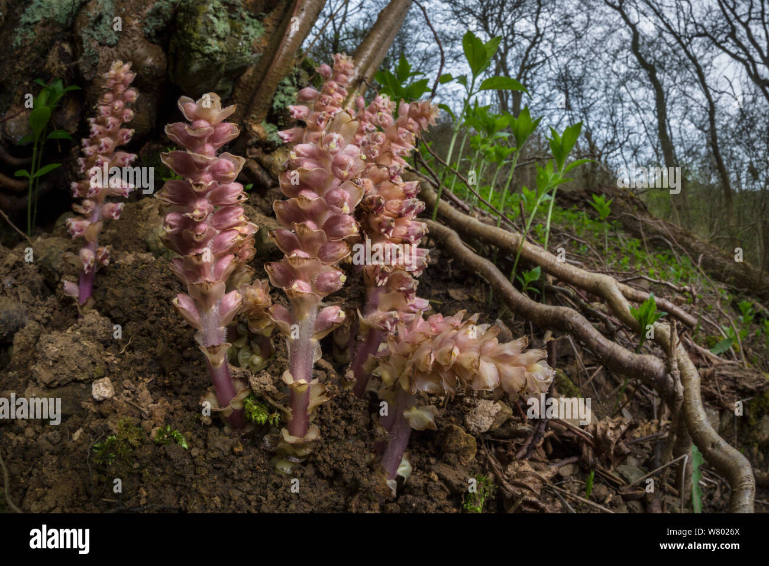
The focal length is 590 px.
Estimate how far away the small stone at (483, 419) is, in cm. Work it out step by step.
Endpoints: (491, 400), (471, 432)
Real size ≈ 2.2 cm
Apparent size = sqrt((491 - 471)^2 + (432 - 400)^2) = 38 px
Depth = focal length * real size / apparent size = 590 * 2.2 / 38 = 34.2 cm
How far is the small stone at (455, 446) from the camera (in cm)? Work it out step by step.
Endpoints: (439, 434), (476, 454)
Real size ≈ 2.2 cm
Apparent size = sqrt((476 - 439)^2 + (454 - 434)^2) = 42 px
Depth = focal length * real size / apparent size = 590 * 2.2 / 42 = 30.9 cm
